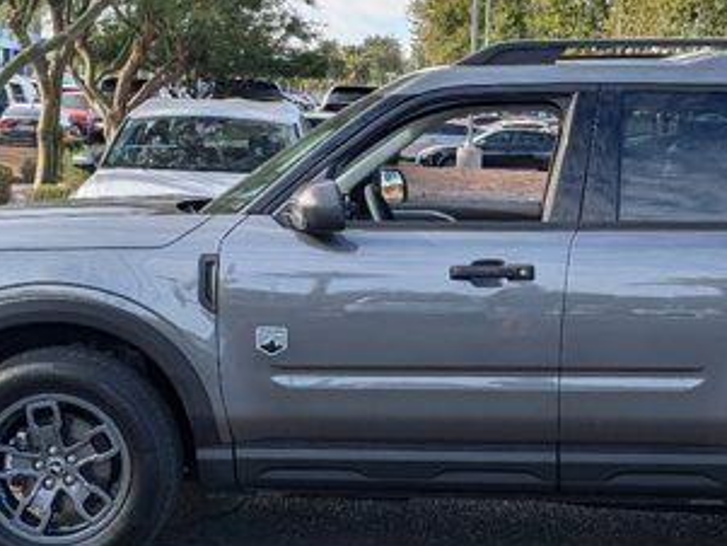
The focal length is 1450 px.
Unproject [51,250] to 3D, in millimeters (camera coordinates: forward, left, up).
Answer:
(5236, 1089, 79)

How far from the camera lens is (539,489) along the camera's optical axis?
5.05m

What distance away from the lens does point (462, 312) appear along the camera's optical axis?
4.97 meters

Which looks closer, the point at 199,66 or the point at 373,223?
the point at 373,223

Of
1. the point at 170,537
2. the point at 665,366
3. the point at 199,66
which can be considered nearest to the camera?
the point at 665,366

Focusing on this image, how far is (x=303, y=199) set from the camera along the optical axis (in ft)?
16.3

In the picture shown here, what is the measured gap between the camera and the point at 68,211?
555 centimetres

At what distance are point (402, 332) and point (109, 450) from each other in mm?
1142

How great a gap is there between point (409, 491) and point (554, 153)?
4.30 ft

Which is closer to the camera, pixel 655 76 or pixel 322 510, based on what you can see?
pixel 655 76

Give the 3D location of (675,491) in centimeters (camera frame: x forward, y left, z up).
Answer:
(497, -108, -76)

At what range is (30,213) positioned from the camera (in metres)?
5.56

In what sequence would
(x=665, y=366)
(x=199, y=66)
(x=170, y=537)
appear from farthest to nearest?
(x=199, y=66)
(x=170, y=537)
(x=665, y=366)

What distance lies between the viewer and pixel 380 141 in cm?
527

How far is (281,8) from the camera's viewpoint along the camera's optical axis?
3480cm

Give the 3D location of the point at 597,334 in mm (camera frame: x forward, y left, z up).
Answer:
(4915, -801, -210)

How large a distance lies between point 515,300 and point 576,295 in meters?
0.21

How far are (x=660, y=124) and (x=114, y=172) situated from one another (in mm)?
7467

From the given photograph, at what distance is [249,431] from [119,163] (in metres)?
7.56

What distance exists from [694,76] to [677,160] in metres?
0.31

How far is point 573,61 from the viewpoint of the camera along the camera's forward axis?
531cm

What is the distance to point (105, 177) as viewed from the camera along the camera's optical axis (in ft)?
38.5

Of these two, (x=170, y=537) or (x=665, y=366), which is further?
(x=170, y=537)
